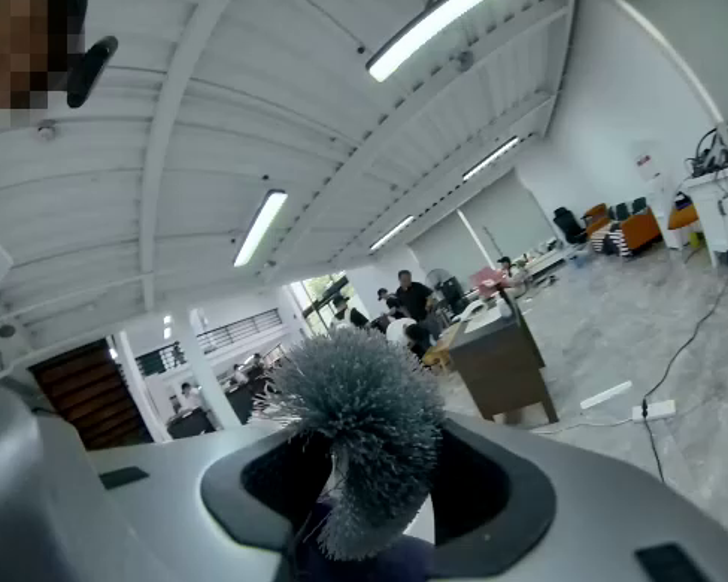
### How far is the spot at pixel (400, 200) from the spot at pixel (515, 367) in feet?
roughly 11.1 ft

### hey which is further back, the spot at pixel (527, 375) or the spot at pixel (428, 266)
the spot at pixel (428, 266)

### Is the spot at pixel (515, 367) out past 5.5 ft from the camera? (yes/no)
no

### Determine whether the spot at pixel (518, 378) is positioned at a distance of less than 1.9 ft from the camera. (yes/no)
no

